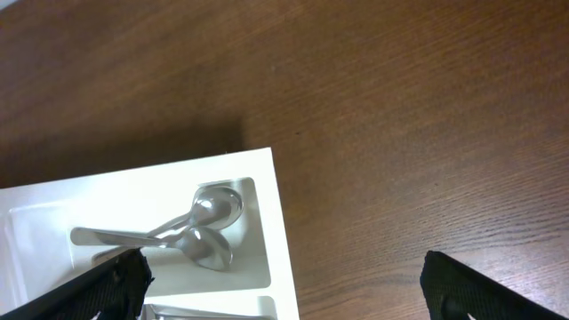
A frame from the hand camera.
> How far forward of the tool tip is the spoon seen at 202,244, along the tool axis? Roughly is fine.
Approx. 15 cm.
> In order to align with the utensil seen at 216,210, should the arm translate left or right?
Left for the utensil seen at 216,210.
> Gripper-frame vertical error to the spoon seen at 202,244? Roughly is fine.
The up/down move of the end effector in its own frame that lines it up with the spoon seen at 202,244 is 12 cm down.
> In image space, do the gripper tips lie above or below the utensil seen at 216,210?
The gripper tips appear below the utensil seen at 216,210 in the camera image.
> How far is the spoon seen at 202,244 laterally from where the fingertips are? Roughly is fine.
About 8 cm to the left.
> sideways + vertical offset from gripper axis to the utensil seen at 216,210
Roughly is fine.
It's 6 cm to the left and 9 cm down.
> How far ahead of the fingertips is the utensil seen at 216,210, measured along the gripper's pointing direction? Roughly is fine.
Still 15 cm.
